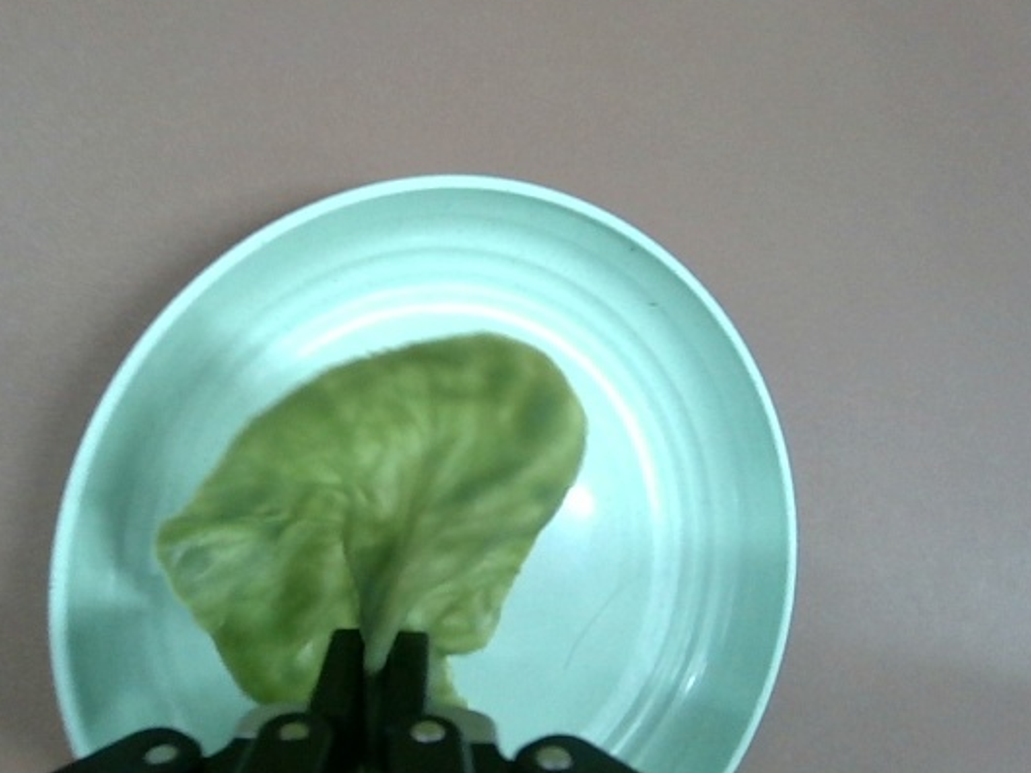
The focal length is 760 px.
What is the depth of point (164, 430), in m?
0.174
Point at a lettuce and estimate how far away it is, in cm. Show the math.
Location: (385, 502)
Opposite edges: (235, 440), (510, 584)
Apparent size = sqrt((510 - 235)^2 + (584 - 440)^2) = 310 px
True size: about 7.0 cm
Depth = focal length * true size / apparent size = 760 * 7.0 / 310 = 17.2 cm
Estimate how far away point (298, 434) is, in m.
0.169
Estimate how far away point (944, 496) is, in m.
0.281
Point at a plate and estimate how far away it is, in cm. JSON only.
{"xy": [643, 628], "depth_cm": 22.6}
